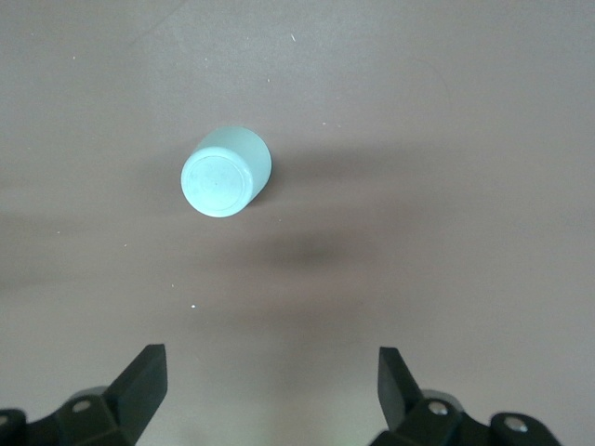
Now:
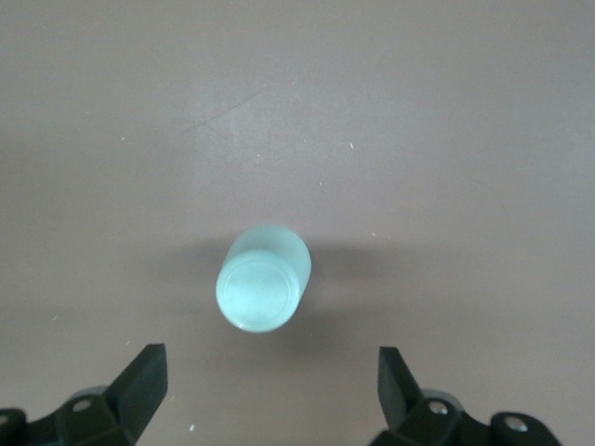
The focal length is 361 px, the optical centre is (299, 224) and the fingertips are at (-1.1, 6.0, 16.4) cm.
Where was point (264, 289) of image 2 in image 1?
[221, 181]
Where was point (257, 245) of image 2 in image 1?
[213, 143]
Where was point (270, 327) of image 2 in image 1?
[231, 212]
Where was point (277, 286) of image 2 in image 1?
[232, 177]
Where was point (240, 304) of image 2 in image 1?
[203, 195]
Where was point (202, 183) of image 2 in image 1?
[158, 94]
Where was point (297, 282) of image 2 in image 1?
[250, 171]
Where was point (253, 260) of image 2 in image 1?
[208, 156]
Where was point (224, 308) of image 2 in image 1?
[190, 199]
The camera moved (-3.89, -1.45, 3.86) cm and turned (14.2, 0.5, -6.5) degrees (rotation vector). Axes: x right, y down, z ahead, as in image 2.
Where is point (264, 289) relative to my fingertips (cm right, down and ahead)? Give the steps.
Same point in image 1: (221, 181)
Lens distortion: small
Without the rotation = (221, 181) rotated by (-14.2, -0.5, 6.5) degrees = (218, 262)
Shift in x = 218 - 264 = -46 px
Pixels from centre = 218 - 299 = -81 px
Depth = (focal length * move right - pixels from centre * move ahead) / shift = (361 * (-3.89) - (-81) * 3.86) / (-46) = (-1404.29 - (-312.66)) / (-46) = -1091.63 / (-46) = 23.7 cm
Right of the camera = (x - centre x) * depth / focal length = (264 - 299) * 23.7 / 361 = -2.3 cm
Down from the camera = (y - centre y) * depth / focal length = (289 - 224) * 23.7 / 361 = 4.3 cm
Offset = (right, down, depth) - fingertips = (-2.3, 4.3, 23.7) - (-1.1, 6.0, 16.4) = (-1.2, -1.7, 7.3) cm
Is that point where the fingertips would close? no
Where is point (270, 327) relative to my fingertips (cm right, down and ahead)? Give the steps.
Same point in image 1: (231, 212)
Lens distortion: small
Without the rotation = (231, 212) rotated by (-14.2, -0.5, 6.5) degrees = (223, 294)
Shift in x = 223 - 270 = -47 px
Pixels from centre = 223 - 299 = -76 px
Depth = (focal length * move right - pixels from centre * move ahead) / shift = (361 * (-3.89) - (-76) * 3.86) / (-47) = (-1404.29 - (-293.36)) / (-47) = -1110.93 / (-47) = 23.6 cm
Right of the camera = (x - centre x) * depth / focal length = (270 - 299) * 23.6 / 361 = -1.9 cm
Down from the camera = (y - centre y) * depth / focal length = (327 - 224) * 23.6 / 361 = 6.7 cm
Offset = (right, down, depth) - fingertips = (-1.9, 6.7, 23.6) - (-1.1, 6.0, 16.4) = (-0.8, 0.7, 7.2) cm
Is that point where the fingertips would close? no
